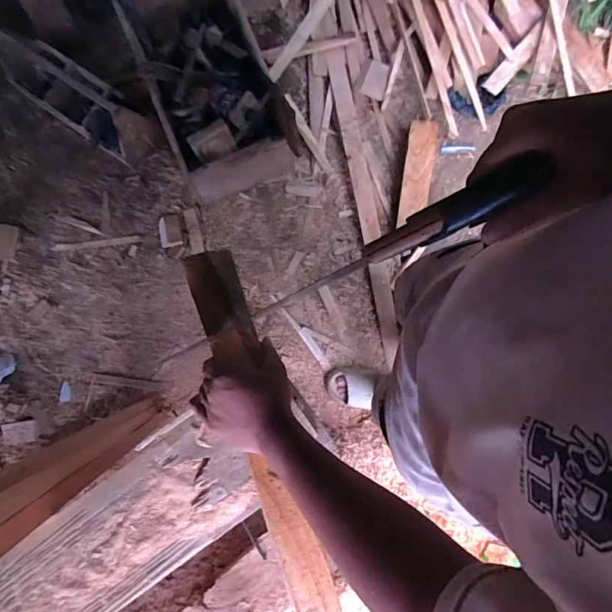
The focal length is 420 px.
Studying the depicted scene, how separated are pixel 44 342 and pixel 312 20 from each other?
1.297 m

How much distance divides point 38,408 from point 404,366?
3.827ft

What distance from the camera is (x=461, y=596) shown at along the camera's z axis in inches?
11.61

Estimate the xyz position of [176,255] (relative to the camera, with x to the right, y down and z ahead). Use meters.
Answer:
(-0.415, -0.161, 1.335)

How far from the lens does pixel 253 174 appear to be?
131.5 centimetres

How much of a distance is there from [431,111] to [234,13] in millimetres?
678

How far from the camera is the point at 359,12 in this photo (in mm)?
1383

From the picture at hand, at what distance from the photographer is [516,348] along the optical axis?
0.966 ft

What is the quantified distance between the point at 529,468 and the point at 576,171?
0.199m

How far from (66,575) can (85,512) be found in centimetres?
8.5

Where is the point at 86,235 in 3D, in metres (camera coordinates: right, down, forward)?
(-0.705, -0.224, 1.340)

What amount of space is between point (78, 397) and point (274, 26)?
1362 mm

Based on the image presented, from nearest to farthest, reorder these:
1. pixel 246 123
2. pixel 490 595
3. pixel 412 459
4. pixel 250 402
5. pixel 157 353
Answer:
1. pixel 490 595
2. pixel 250 402
3. pixel 412 459
4. pixel 246 123
5. pixel 157 353

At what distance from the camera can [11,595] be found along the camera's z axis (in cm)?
54.7

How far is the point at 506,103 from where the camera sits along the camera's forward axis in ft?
4.299

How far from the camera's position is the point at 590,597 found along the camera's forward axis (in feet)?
0.630

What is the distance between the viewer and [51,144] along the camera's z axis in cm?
137.0

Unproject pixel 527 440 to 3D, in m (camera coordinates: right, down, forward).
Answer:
(0.124, 0.075, 0.237)

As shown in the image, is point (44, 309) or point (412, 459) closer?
point (412, 459)

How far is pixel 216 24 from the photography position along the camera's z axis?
4.159 feet

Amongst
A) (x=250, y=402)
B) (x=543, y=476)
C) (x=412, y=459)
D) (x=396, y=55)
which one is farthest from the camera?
(x=396, y=55)

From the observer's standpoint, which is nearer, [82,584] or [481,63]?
[82,584]

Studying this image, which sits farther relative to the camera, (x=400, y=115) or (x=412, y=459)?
(x=400, y=115)
